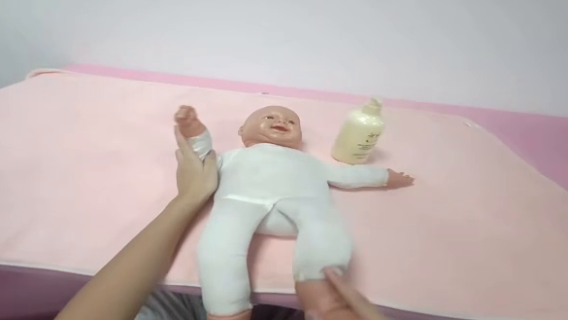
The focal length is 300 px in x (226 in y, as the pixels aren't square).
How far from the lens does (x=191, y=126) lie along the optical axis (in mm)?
435

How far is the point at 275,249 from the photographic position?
1.333ft

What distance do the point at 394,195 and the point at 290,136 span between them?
22.0 cm

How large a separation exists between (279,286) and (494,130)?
3.324ft

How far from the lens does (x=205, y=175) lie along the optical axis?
434mm

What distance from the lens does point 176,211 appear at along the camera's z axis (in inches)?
15.10

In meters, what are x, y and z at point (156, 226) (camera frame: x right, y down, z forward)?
(-0.153, 0.103, 0.355)

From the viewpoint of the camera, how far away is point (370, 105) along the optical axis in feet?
1.745

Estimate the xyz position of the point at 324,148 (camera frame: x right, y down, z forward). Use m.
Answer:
(0.083, -0.036, 0.657)

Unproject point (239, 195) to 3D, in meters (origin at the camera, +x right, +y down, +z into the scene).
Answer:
(-0.062, 0.061, 0.406)

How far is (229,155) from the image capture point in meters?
0.502

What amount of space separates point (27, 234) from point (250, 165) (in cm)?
31.4

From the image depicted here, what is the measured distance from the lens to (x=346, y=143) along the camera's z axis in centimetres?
58.4

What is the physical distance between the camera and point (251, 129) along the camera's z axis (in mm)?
529

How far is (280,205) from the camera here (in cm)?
40.4
